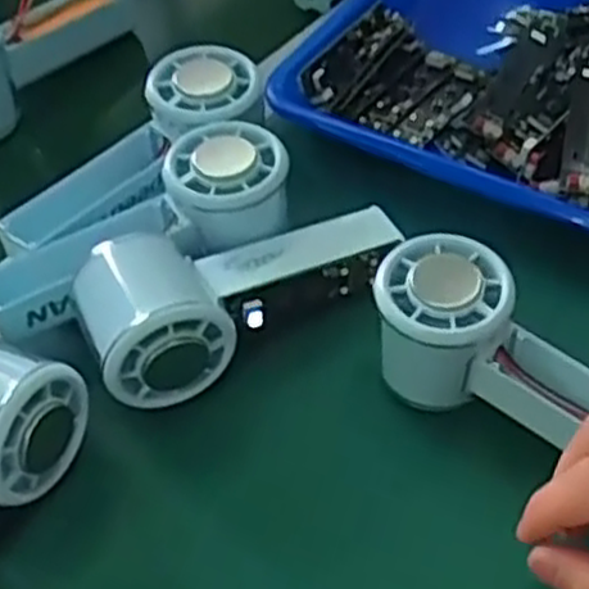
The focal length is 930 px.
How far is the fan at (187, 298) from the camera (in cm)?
42.4
